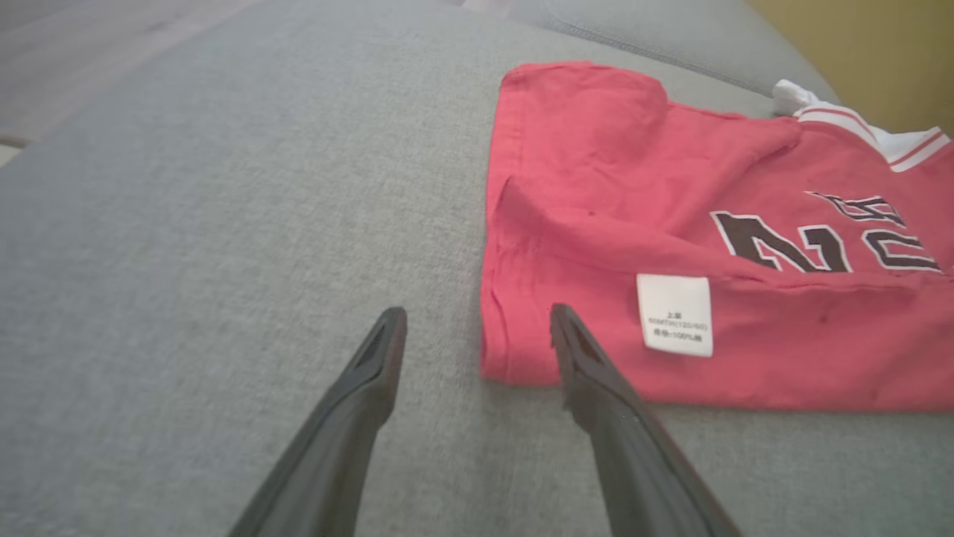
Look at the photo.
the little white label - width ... 1.0 in
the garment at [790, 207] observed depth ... 8.0 in
